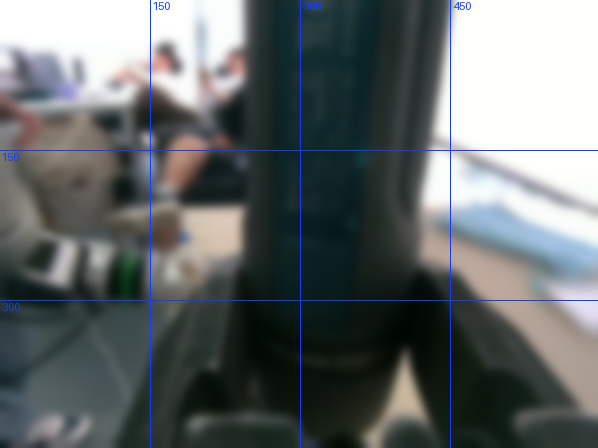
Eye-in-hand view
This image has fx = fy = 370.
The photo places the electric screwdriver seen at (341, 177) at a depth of 0.060 metres.
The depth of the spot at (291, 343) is 0.076 metres.
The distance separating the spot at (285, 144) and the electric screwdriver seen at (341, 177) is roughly 0.011 metres.
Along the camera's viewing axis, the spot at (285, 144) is 0.061 metres out.
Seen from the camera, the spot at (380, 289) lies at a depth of 0.069 metres.
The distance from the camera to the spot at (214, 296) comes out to 0.071 metres.
